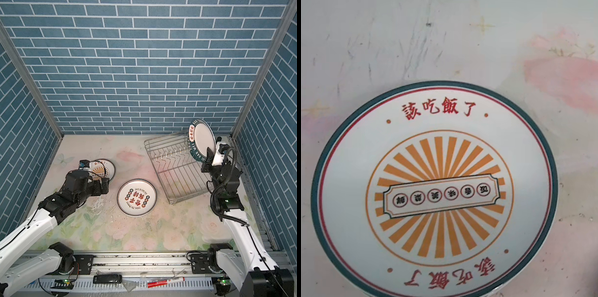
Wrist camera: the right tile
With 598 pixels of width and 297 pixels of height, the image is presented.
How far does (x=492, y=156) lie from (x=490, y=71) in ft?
0.412

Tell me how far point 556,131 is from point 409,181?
153 millimetres

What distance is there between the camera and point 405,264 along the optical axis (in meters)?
0.248

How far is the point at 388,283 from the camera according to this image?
23.6 cm

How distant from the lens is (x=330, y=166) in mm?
285

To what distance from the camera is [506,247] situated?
241 mm

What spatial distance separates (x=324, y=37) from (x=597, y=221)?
1.106ft

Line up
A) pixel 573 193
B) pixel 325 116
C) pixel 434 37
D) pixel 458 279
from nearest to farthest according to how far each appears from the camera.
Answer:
pixel 458 279 → pixel 573 193 → pixel 325 116 → pixel 434 37

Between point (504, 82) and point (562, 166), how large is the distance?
11.4 cm

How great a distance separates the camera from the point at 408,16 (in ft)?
1.395

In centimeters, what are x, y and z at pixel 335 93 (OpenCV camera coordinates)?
(-10.2, -4.7, 37.4)

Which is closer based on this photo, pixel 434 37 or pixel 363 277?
pixel 363 277

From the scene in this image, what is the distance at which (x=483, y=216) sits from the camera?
0.261m

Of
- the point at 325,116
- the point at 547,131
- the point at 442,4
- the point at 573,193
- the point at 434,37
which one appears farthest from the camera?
the point at 442,4

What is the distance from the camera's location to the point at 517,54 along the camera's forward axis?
15.20 inches

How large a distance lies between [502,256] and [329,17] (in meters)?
0.322

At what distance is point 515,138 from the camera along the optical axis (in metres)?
0.287

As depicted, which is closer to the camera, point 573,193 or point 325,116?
point 573,193

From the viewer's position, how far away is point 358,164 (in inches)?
11.48

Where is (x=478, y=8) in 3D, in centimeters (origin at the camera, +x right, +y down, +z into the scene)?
(4.1, -15.8, 42.7)

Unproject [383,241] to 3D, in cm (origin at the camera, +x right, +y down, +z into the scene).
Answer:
(-4.4, 6.5, 26.0)

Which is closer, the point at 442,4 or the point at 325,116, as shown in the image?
the point at 325,116

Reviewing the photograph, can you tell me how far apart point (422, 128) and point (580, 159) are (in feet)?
0.500
